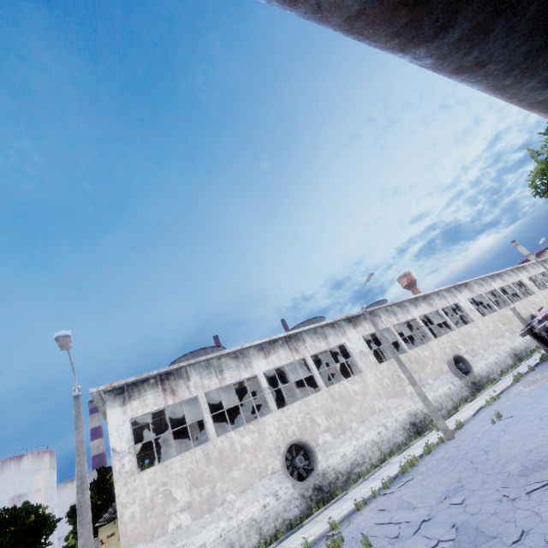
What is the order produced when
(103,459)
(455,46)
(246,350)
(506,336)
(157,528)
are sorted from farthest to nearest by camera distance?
(103,459) > (506,336) > (246,350) > (157,528) > (455,46)

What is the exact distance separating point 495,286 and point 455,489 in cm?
3667

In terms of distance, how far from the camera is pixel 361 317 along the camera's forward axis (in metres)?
25.2

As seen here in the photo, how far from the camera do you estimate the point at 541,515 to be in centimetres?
631

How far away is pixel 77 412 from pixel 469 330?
34.0 meters

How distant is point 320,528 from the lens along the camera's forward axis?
12.4 metres

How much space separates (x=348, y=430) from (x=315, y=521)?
5.86 m

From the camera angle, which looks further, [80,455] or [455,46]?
[80,455]

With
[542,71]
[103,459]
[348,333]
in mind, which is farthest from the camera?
[103,459]

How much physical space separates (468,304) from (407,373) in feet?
69.4

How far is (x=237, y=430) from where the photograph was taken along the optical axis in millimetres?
16141

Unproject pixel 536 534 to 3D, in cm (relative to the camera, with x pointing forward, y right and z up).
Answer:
(586, 561, -557)

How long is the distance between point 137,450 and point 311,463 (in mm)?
18882

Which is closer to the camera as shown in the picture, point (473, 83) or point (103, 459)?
point (473, 83)

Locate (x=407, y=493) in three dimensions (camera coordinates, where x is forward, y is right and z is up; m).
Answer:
(11.28, 5.48, -9.04)

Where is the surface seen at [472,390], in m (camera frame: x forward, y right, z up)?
(23.98, 17.35, -10.23)

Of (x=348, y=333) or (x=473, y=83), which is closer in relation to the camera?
(x=473, y=83)

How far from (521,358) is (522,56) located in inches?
1477

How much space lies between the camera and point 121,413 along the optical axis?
14.8 metres

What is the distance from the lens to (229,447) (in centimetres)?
1548

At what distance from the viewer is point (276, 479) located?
50.1ft

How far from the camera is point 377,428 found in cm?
1900

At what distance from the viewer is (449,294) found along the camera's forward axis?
105ft
